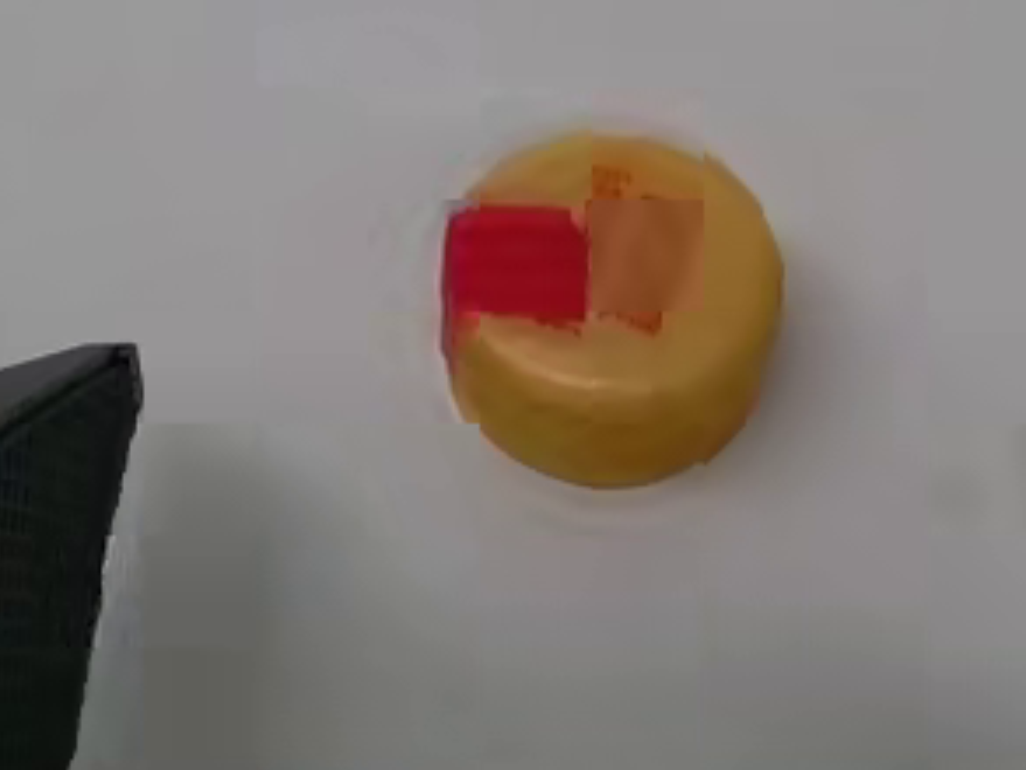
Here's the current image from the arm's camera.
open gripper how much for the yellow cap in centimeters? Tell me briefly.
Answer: The estimated width of the yellow cap is 2.5 cm.
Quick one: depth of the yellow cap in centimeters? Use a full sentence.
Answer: The picture puts the yellow cap at a depth of 10.1 cm.
